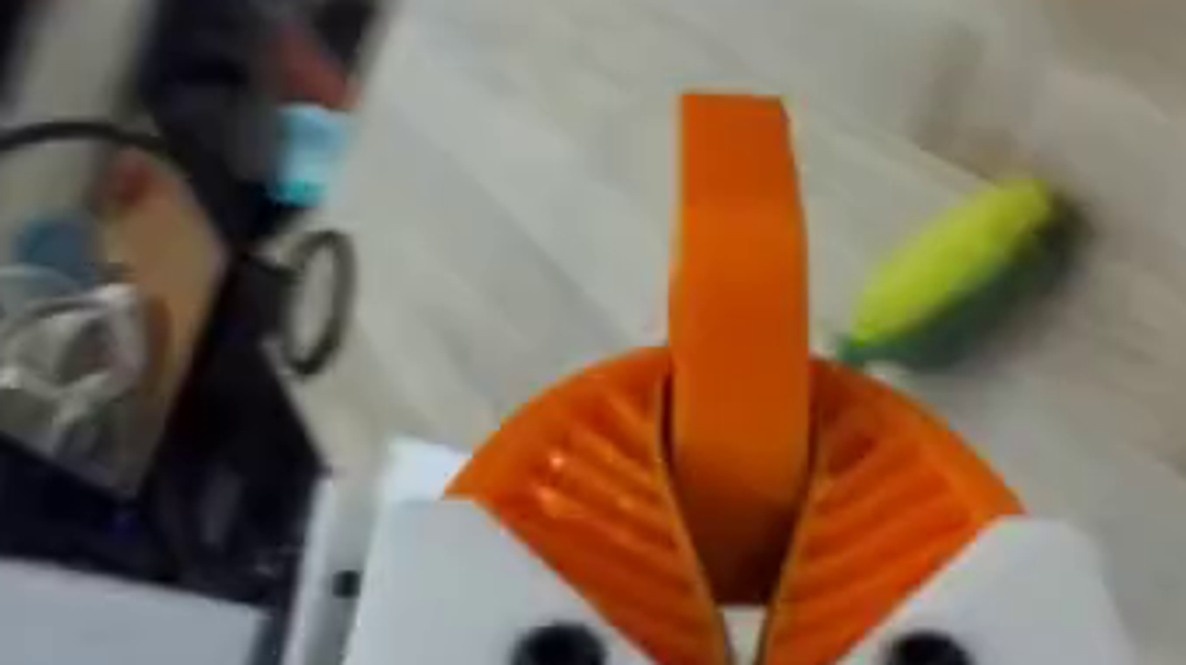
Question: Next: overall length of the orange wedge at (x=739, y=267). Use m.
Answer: 0.069 m

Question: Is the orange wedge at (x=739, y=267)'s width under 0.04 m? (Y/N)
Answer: Y

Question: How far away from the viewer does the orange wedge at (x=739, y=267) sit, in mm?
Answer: 153 mm

